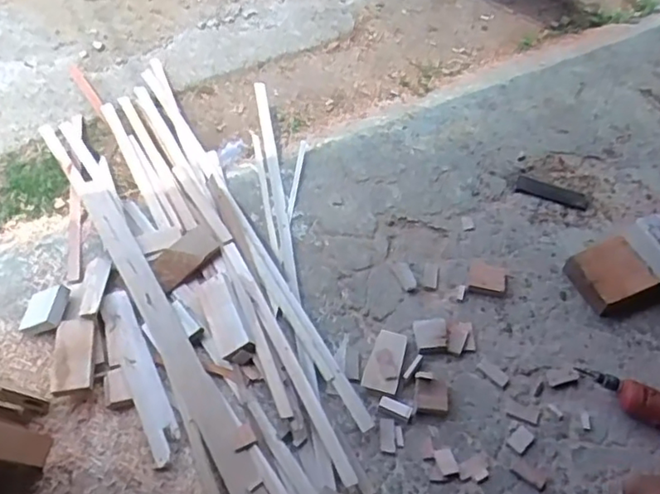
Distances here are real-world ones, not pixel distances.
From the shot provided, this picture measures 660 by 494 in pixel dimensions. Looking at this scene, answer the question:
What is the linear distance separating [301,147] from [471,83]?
701 mm

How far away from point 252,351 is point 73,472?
43.2 cm

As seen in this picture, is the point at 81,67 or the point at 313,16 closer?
the point at 81,67

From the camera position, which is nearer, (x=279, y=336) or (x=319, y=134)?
(x=279, y=336)

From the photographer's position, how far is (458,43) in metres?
2.23

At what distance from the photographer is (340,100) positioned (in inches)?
79.20

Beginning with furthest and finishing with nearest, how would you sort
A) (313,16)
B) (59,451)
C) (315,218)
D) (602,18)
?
1. (602,18)
2. (313,16)
3. (315,218)
4. (59,451)

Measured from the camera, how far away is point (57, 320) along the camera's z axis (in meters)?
1.34

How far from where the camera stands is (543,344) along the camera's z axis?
4.873ft

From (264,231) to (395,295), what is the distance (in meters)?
0.38

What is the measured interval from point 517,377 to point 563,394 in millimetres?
105

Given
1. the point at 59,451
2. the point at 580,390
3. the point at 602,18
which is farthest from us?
the point at 602,18

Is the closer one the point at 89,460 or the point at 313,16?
the point at 89,460

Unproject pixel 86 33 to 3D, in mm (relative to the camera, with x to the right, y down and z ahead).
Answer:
(-859, -754, 2147)

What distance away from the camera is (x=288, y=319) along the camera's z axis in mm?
1421

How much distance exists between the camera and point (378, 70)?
6.961 ft

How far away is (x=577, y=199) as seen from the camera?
173.5 cm

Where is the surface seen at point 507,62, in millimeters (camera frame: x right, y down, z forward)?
(644, -671, 2213)

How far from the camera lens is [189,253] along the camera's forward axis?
1.50m

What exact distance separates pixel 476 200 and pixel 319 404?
763 mm

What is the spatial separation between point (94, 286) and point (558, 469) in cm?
111.6

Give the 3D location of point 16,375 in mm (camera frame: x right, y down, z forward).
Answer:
(-687, 281, 1335)

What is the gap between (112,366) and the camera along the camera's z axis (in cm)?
132.5
